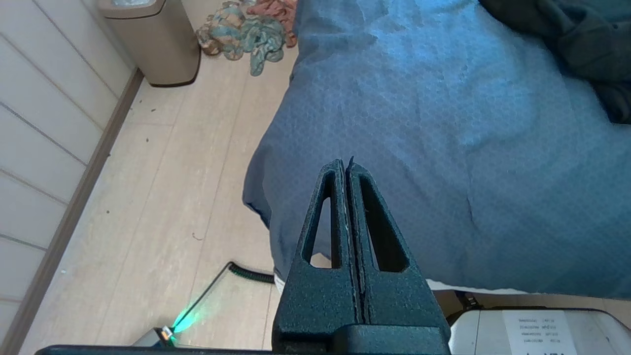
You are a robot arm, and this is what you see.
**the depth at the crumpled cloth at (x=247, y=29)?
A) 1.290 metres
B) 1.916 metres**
A

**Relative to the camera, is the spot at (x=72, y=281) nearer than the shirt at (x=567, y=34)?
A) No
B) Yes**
A

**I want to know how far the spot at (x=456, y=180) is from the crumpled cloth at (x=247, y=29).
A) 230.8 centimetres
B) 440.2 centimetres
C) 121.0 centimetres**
C

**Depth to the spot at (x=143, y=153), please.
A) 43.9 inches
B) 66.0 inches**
A

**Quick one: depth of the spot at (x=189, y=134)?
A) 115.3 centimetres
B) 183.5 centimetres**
A

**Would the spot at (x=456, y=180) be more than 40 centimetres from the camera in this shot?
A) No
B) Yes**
A

